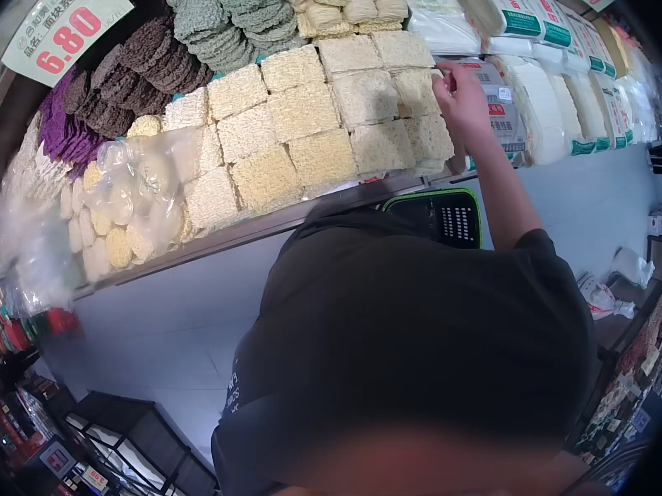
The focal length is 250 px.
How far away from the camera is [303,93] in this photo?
43.7 centimetres

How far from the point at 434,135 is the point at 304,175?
30.2 cm

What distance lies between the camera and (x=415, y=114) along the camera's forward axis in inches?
18.79

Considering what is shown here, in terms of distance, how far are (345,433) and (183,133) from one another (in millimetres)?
655

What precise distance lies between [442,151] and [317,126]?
281 mm

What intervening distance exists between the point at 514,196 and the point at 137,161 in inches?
27.39

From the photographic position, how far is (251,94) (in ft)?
1.437

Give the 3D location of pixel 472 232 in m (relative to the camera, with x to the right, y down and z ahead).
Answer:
(0.653, -0.068, 1.042)

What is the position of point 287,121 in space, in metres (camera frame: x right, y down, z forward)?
(-0.081, -0.247, 0.448)

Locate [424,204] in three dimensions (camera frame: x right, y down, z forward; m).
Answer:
(0.522, -0.240, 1.341)

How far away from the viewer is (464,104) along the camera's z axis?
291 millimetres

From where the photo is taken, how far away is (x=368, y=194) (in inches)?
30.23

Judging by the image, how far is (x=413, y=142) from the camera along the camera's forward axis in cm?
50.4

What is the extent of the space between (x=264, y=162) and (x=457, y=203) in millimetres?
995

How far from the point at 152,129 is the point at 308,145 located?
0.383m

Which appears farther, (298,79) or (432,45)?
(432,45)

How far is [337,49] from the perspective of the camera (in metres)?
0.429

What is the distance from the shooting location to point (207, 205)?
495 millimetres

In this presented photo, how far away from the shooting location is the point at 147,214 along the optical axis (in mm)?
460

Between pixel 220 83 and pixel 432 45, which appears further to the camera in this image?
pixel 432 45
